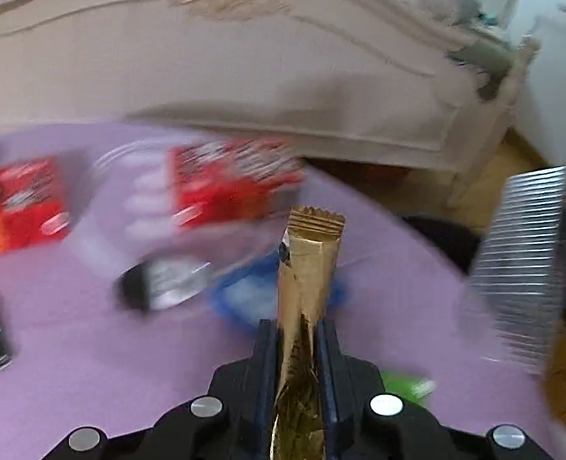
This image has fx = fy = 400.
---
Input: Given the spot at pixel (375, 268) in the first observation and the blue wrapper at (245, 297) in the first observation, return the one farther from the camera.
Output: The spot at pixel (375, 268) in the first observation
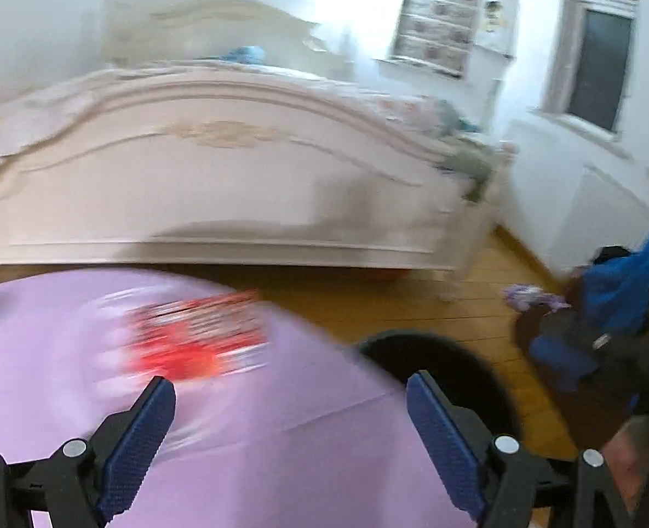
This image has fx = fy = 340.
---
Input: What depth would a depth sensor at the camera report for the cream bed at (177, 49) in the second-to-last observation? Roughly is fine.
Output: About 85 cm
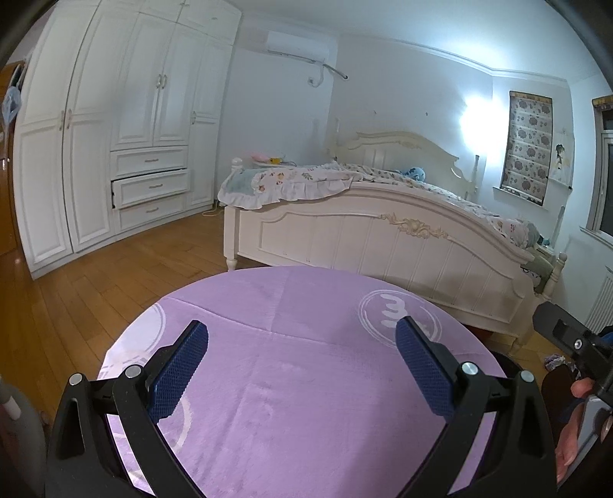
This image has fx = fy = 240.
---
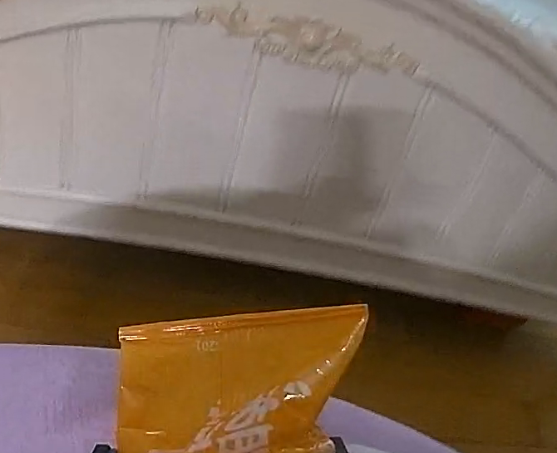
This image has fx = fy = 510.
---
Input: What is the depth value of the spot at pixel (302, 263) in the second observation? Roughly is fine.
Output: About 110 cm
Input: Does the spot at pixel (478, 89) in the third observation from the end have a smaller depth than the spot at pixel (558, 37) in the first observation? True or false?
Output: False
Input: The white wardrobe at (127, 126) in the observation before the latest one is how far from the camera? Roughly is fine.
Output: About 129 cm
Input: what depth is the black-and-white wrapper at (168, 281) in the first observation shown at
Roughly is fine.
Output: About 21 cm
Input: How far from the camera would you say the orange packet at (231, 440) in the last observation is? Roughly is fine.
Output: About 10 cm
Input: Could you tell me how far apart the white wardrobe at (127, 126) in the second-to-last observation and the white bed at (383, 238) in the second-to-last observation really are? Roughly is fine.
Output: About 202 cm
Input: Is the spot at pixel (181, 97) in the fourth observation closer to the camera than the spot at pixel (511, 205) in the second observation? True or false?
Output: True
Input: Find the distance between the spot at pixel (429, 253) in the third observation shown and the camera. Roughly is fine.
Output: About 97 cm
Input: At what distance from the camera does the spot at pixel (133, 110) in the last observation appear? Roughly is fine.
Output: About 75 cm
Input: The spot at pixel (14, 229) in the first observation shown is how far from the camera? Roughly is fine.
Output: About 20 cm
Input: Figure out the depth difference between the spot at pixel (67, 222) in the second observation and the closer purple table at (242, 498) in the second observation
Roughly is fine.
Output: About 63 cm
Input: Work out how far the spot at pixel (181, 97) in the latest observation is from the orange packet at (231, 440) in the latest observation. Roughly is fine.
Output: About 70 cm
